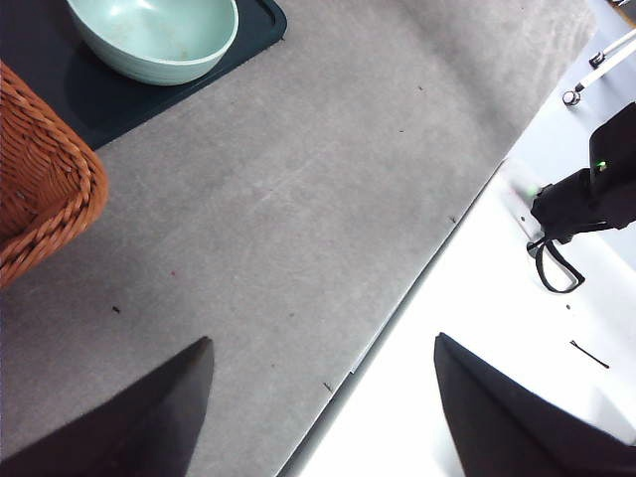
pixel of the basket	(40, 189)
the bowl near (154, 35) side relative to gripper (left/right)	Left
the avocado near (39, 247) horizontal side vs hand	Not visible
